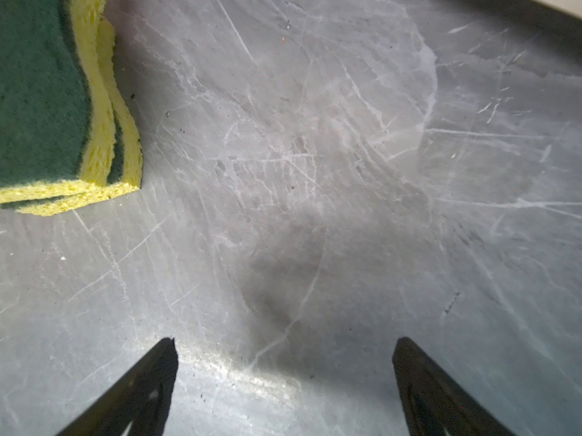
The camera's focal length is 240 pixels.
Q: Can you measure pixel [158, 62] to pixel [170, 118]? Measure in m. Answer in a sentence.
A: The distance from pixel [158, 62] to pixel [170, 118] is 0.040 m.
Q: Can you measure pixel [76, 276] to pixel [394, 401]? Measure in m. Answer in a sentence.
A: The distance from pixel [76, 276] to pixel [394, 401] is 0.194 m.
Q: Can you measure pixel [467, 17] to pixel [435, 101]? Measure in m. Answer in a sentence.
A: The distance from pixel [467, 17] to pixel [435, 101] is 0.057 m.
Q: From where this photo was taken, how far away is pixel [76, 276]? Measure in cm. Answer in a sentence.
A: The depth of pixel [76, 276] is 15.0 cm.
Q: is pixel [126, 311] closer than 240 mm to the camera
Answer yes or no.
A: Yes.
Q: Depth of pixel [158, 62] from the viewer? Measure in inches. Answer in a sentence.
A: Relative to the camera, pixel [158, 62] sits at a depth of 6.4 in.
